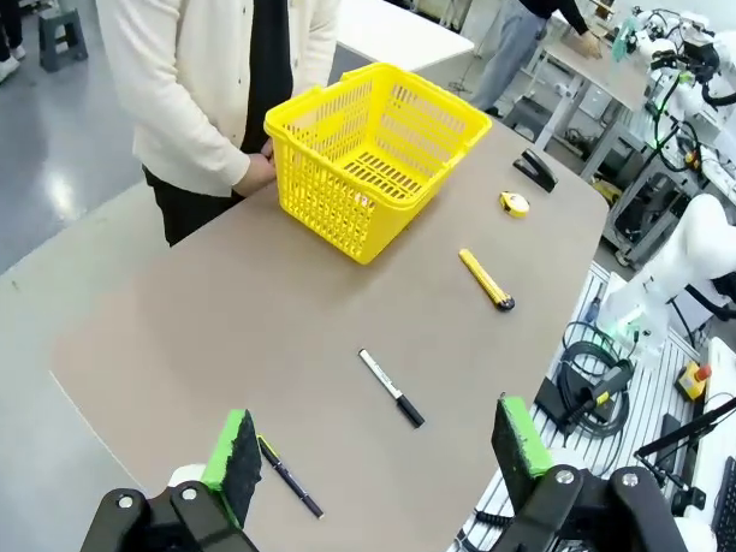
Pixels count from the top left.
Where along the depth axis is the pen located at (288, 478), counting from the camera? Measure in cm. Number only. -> 49.0
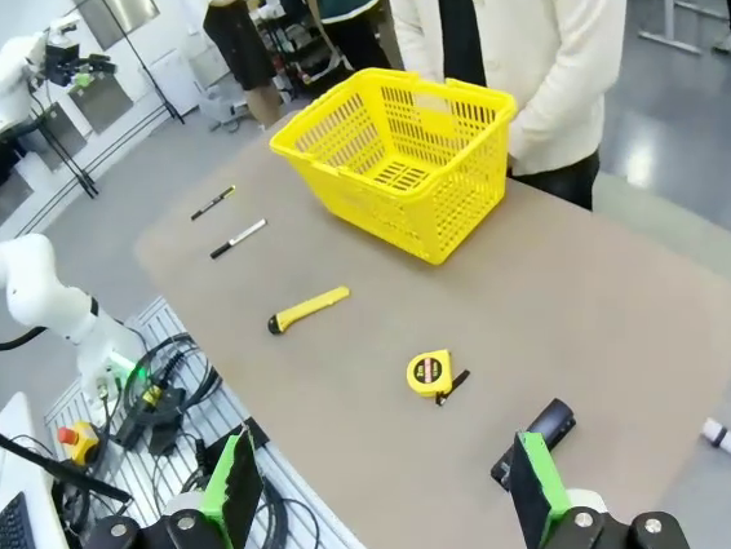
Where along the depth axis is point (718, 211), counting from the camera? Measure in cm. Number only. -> 163.7
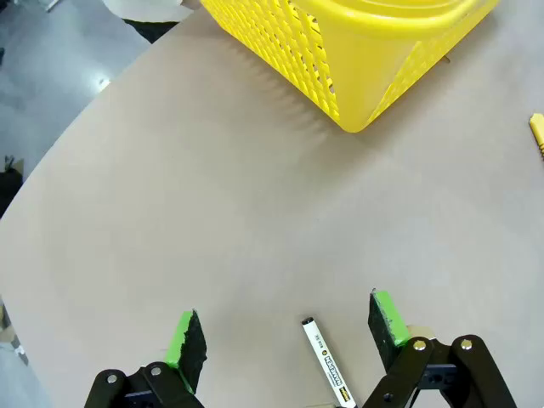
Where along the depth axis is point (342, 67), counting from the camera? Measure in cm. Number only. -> 12.8
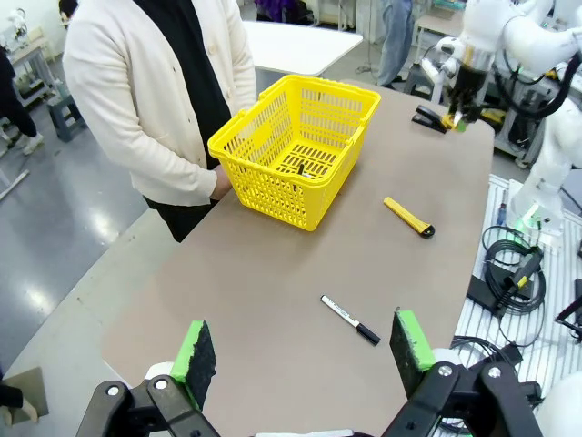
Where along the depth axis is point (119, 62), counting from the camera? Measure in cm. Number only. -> 50.4
